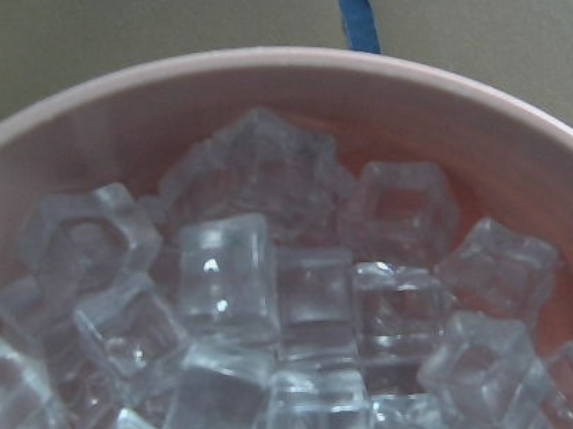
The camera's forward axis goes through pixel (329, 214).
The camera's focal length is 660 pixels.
1. What is the position of the ice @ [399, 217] expressed in the camera frame? Axes: x right, y down, z forward. Answer in centimeters.
(1.8, 0.1, 16.9)
